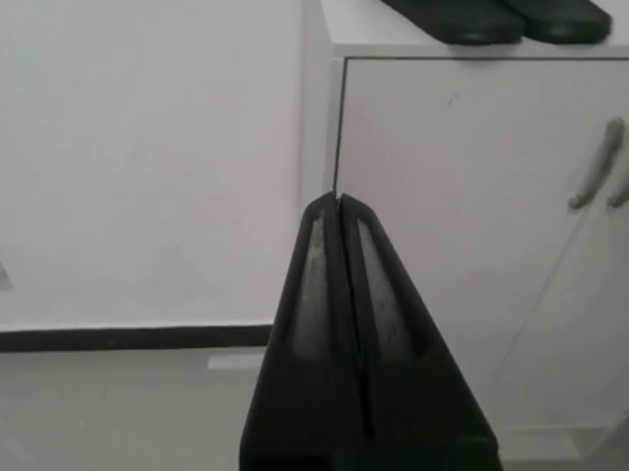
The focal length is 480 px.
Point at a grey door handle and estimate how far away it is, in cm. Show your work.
Pixel: (607, 151)
Edges: (578, 208), (622, 121)
Apparent size = √((622 - 578)² + (208 - 121)²) = 97 px
Actual size ≈ 7.5 cm
Distance = focal length · actual size / apparent size = 480 · 7.5 / 97 = 37.1 cm
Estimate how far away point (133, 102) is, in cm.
57.0
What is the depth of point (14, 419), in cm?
77.7
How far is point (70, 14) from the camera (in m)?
0.505
